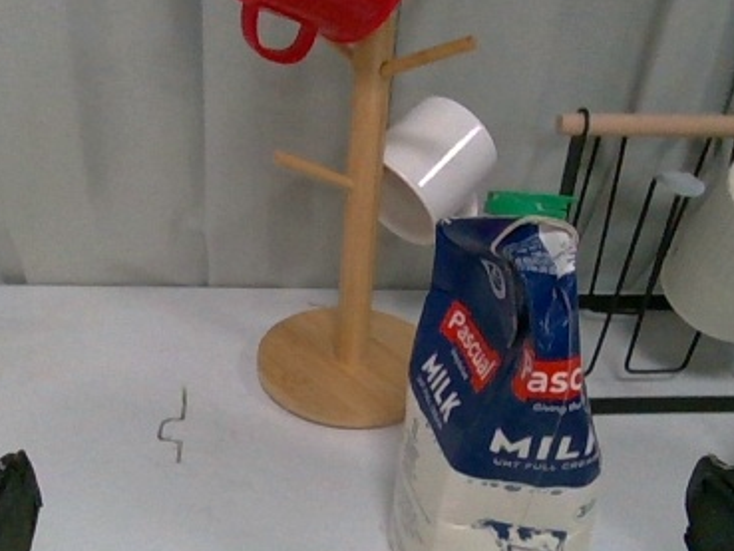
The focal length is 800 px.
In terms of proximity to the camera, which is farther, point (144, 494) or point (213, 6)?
point (213, 6)

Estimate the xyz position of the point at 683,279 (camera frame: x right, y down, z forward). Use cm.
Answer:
(19.0, 0.3, 50.6)

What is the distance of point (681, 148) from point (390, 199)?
0.669 ft

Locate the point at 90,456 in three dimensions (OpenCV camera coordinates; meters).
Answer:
(-0.163, 0.107, 0.452)

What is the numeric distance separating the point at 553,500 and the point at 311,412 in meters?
0.198

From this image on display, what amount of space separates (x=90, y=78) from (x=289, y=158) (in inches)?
6.62

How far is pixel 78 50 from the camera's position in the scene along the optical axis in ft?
1.604

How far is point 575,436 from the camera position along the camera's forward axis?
0.988 feet

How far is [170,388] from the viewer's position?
20.19 inches

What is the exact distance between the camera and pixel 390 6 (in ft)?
1.261

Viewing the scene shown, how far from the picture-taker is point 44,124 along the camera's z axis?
0.512 metres

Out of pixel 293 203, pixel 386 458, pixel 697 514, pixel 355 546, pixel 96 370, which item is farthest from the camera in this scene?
pixel 293 203

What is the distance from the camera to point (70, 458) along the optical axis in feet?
1.473

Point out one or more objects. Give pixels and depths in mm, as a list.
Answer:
- milk [498, 404]: 298 mm

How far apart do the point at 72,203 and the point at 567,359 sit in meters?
0.398

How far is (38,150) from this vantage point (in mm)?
522

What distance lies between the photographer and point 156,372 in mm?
526

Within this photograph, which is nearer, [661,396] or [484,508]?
[484,508]
